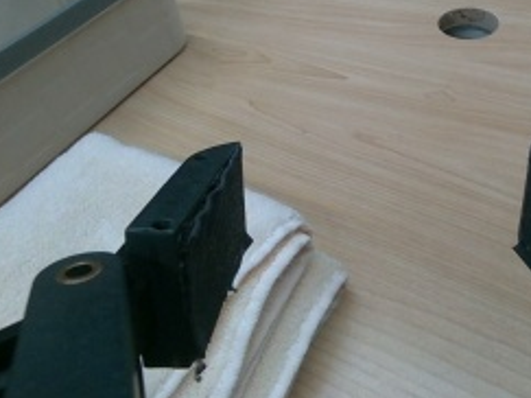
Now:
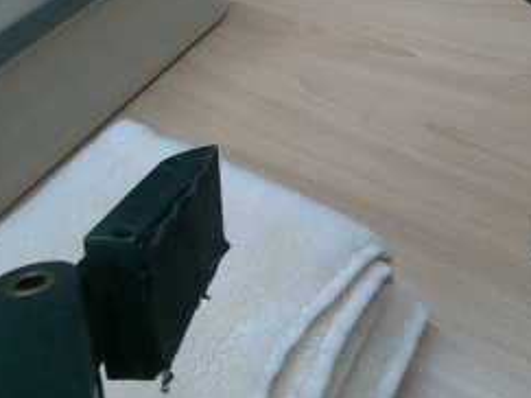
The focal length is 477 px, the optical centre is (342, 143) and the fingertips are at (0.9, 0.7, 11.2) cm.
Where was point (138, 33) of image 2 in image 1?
[106, 63]
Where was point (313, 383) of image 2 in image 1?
[245, 322]
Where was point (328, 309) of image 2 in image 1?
[258, 267]
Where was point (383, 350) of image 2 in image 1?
[304, 303]
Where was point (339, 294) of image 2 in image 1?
[267, 255]
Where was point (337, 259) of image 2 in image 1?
[266, 229]
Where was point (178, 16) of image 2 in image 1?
[141, 48]
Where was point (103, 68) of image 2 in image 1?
[74, 93]
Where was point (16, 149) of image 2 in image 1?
out of view
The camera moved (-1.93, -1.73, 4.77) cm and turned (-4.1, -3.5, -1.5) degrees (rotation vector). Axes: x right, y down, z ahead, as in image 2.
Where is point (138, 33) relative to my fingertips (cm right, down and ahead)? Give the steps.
Same point in image 1: (106, 63)
Lens distortion: small
With the camera's turn undone = (106, 63) rotated by (4.1, 3.5, 1.5) degrees = (141, 24)
Parallax in y = 24 - 33 = -9 px, too small to triangulate
Depth by eye ≈ 30.2 cm
Right of the camera = (x - centre x) × depth / focal length = (138 - 342) × 30.2 / 477 = -12.9 cm
Down from the camera = (y - centre y) × depth / focal length = (33 - 143) × 30.2 / 477 = -7.0 cm
Offset = (right, down, depth) - fingertips = (-12.9, -7.0, 30.2) - (0.9, 0.7, 11.2) = (-13.8, -7.7, 19.0) cm
Between the fingers? no
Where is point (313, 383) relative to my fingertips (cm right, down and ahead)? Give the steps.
Same point in image 1: (245, 322)
Lens distortion: small
With the camera's turn undone = (245, 322) rotated by (4.1, 3.5, 1.5) degrees = (273, 280)
Parallax in y = 280 - 383 = -103 px
Pixels from centre = 280 - 143 = 137 px
Depth = (focal length × move down - pixels from centre × move ahead) / parallax = (477 × (-1.73) - 137 × 4.77) / (-103) = (-825.21 - 653.49) / (-103) = -1478.7 / (-103) = 14.4 cm
Right of the camera = (x - centre x) × depth / focal length = (313 - 342) × 14.4 / 477 = -0.9 cm
Down from the camera = (y - centre y) × depth / focal length = (383 - 143) × 14.4 / 477 = 7.2 cm
Offset = (right, down, depth) - fingertips = (-0.9, 7.2, 14.4) - (0.9, 0.7, 11.2) = (-1.8, 6.5, 3.2) cm
Between the fingers? no
